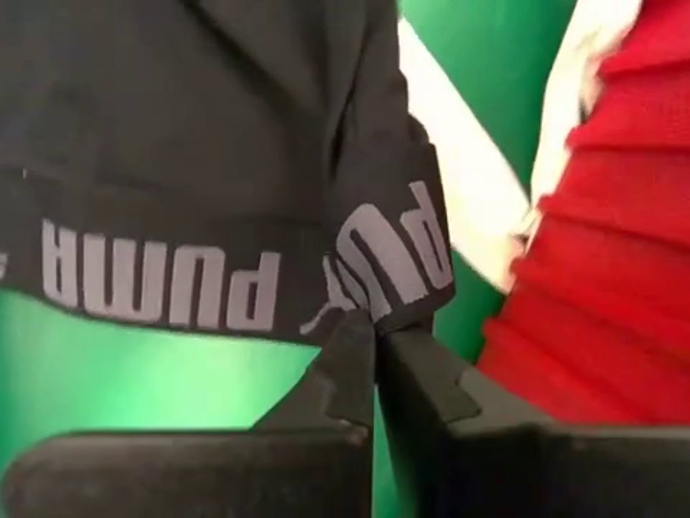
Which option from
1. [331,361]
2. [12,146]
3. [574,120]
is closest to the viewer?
[331,361]

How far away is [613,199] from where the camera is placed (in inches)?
7.02

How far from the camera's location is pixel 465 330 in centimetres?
24.4

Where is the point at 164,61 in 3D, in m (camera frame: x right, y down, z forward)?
(-0.065, -0.071, 0.165)

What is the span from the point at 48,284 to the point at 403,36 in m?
0.171

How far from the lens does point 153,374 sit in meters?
0.202

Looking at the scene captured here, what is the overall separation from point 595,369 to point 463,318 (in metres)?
0.084

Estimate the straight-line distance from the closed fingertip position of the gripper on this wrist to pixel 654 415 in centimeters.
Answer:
8.9

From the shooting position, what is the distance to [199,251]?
0.591ft

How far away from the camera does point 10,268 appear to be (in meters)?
0.166

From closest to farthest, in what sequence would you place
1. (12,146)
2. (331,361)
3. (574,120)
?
1. (331,361)
2. (12,146)
3. (574,120)

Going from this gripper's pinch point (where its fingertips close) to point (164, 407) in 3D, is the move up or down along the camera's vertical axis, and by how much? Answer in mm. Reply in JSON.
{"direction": "down", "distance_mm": 49}

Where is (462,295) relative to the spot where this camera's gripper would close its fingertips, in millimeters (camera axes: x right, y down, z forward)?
(54, 0, 129)

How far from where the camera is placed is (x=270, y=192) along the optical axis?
0.182 m

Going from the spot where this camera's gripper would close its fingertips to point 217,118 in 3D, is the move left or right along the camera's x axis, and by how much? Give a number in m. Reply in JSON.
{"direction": "left", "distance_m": 0.052}

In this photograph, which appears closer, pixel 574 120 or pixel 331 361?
pixel 331 361

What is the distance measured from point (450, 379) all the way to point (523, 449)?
0.096ft

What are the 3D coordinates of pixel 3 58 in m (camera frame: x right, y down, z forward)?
(-0.116, -0.068, 0.151)

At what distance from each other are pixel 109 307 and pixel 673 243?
7.72 inches

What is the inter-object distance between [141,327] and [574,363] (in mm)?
165

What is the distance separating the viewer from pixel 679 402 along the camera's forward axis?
0.130 m

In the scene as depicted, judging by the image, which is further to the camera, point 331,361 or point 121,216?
point 121,216

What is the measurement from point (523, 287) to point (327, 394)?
176mm

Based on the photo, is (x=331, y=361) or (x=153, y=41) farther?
(x=153, y=41)

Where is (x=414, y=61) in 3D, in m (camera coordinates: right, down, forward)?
(0.029, -0.083, 0.199)

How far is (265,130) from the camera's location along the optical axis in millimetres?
177

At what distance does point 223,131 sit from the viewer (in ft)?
0.573
